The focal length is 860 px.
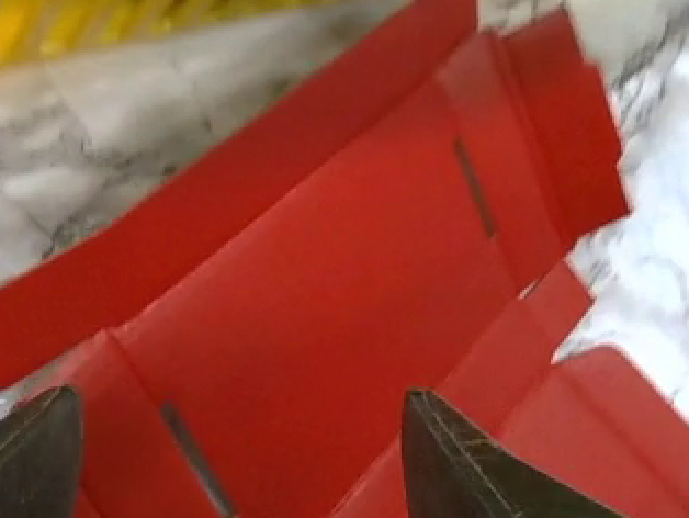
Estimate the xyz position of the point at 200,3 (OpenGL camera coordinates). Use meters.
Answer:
(-0.035, 0.061, -0.207)

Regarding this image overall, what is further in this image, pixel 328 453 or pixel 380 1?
pixel 380 1

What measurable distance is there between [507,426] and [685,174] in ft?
0.500

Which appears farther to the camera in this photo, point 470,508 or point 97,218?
point 97,218

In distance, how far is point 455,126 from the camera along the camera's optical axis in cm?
25.2

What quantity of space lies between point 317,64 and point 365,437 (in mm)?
112

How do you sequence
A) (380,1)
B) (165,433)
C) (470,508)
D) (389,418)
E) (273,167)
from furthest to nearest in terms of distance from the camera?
(380,1), (389,418), (273,167), (165,433), (470,508)

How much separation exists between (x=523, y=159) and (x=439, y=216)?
1.65 inches

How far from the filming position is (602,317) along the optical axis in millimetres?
301

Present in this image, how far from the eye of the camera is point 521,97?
0.269 m

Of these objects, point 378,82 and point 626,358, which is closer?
point 378,82

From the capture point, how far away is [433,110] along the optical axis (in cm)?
24.5

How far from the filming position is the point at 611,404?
0.911ft

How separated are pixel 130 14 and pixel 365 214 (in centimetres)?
7.7

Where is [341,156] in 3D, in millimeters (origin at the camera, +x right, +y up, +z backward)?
(-1, 26, -222)

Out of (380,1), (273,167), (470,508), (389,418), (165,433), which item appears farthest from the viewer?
(380,1)

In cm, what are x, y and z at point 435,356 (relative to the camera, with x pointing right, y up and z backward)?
(2.5, -2.8, -24.4)

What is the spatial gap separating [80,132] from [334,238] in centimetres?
6.9

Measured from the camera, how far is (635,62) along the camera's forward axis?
1.164ft

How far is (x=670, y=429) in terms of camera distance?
28.8 cm

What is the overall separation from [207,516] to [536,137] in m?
0.156

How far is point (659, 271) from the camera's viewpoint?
325 mm

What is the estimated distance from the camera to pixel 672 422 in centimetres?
28.9
